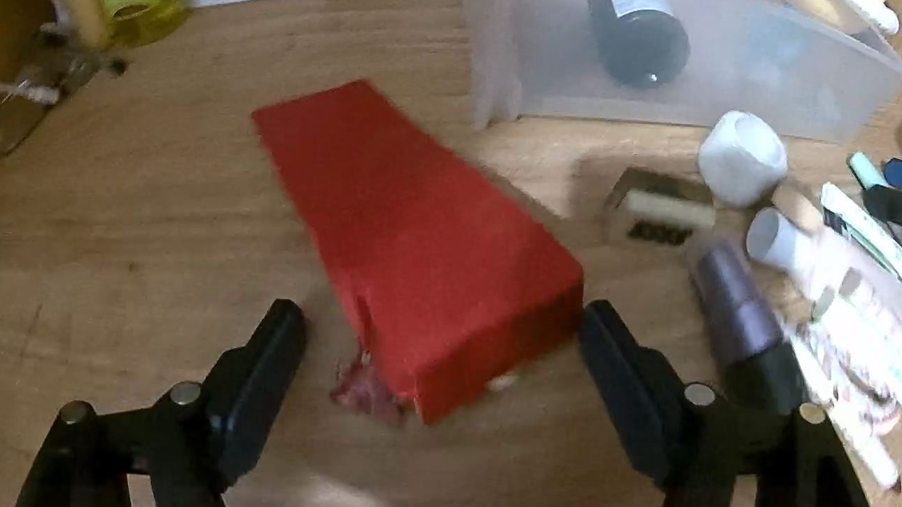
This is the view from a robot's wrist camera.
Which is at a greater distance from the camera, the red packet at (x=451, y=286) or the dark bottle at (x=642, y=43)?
The dark bottle is the more distant one.

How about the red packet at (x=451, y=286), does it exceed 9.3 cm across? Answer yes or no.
No.

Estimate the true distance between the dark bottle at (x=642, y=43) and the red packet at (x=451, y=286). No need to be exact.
I get 11 cm.

